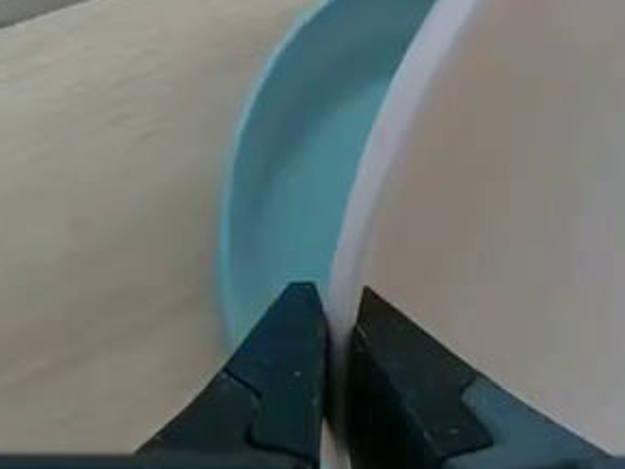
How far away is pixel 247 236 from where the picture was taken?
0.559 ft

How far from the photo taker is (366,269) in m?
0.09

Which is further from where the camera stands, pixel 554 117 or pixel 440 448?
pixel 554 117

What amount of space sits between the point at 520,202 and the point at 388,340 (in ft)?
0.13

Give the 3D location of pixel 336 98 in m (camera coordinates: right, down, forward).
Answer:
(0.007, -0.039, 0.198)

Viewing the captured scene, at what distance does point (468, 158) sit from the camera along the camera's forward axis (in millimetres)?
102

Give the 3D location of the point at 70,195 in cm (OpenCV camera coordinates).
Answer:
(-6.5, -1.0, 18.5)

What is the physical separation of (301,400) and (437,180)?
44 millimetres

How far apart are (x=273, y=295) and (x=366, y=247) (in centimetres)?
8.4

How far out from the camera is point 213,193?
0.20 m

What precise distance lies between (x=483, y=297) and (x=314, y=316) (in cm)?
3.6

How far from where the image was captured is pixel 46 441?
0.17m

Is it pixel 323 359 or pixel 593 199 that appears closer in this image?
pixel 323 359

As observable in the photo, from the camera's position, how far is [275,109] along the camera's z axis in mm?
184

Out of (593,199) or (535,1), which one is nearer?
(535,1)

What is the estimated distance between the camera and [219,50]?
20.7 centimetres

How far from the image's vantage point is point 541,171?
0.11 m
